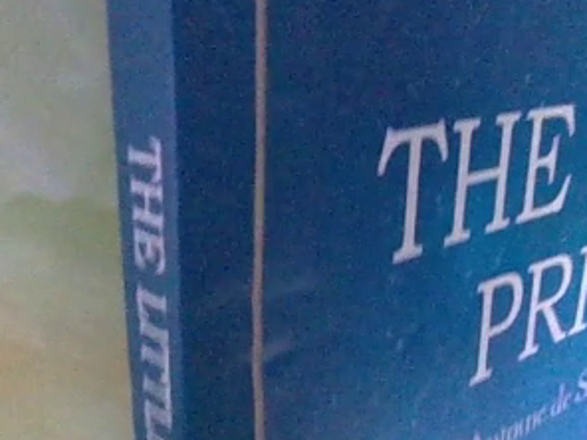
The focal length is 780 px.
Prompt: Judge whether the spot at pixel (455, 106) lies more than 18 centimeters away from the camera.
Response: no

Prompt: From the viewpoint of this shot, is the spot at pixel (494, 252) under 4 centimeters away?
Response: no

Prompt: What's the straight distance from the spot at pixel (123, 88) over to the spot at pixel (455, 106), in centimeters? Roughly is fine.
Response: 3 centimeters

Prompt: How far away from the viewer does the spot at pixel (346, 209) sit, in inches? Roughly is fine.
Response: 3 inches

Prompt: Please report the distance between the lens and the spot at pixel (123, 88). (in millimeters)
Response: 62 millimeters

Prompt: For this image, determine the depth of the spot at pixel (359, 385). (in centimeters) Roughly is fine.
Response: 8 centimeters

